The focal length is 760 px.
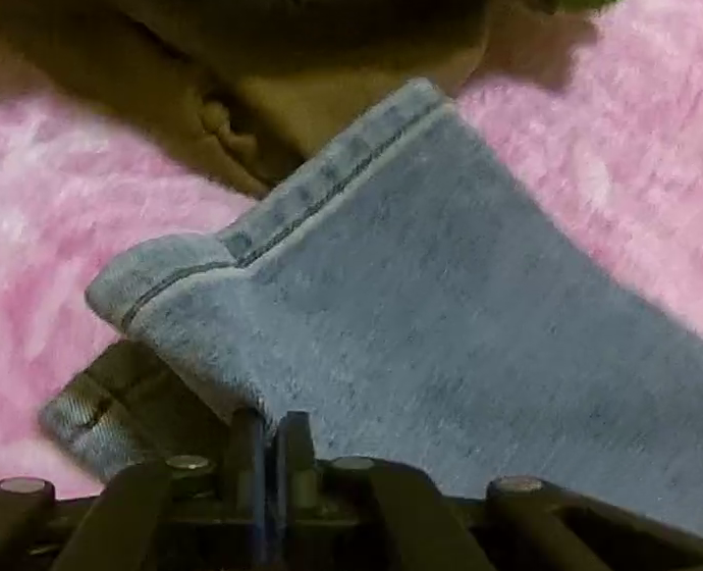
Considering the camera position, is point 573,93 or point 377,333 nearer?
point 377,333

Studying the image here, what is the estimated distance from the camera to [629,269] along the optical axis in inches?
11.07

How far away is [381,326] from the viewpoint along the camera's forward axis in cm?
22.0

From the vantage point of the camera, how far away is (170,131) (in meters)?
0.25

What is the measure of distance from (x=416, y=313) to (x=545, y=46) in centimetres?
20.5

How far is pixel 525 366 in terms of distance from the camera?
0.22 metres

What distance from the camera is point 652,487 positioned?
207 millimetres

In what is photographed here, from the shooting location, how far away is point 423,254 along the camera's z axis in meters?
0.23

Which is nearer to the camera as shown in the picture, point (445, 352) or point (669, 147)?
point (445, 352)

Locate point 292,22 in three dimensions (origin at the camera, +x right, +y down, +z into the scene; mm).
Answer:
(-20, -91, 254)

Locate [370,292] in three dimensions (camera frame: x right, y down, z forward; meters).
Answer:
(0.006, 0.002, 0.224)

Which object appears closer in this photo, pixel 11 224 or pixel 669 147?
pixel 11 224

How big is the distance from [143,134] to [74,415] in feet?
0.37

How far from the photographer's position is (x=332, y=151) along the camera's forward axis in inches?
9.20

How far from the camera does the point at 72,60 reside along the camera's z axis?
26.1 centimetres

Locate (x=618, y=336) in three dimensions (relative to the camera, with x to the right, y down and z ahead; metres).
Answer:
(0.087, 0.017, 0.237)

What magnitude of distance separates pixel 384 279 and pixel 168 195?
0.08m

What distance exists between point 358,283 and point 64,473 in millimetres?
99

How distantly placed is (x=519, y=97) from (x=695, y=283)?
0.11 m

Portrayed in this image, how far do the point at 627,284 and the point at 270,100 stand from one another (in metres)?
0.14

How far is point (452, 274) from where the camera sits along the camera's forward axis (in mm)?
233
